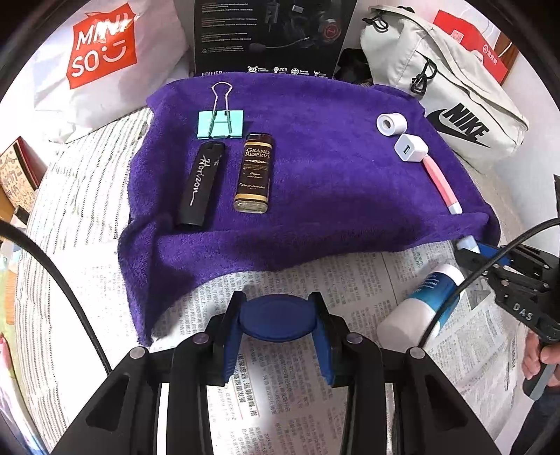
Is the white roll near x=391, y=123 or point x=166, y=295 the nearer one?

point x=166, y=295

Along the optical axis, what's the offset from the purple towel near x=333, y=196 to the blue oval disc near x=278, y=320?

-65 mm

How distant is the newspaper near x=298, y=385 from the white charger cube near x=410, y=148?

243 mm

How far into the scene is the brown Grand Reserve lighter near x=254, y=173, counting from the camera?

148 mm

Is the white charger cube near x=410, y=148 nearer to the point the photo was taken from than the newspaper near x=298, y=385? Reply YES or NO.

NO

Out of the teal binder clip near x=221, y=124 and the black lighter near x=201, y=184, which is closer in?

the black lighter

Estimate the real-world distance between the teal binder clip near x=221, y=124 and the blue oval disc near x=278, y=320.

168 mm

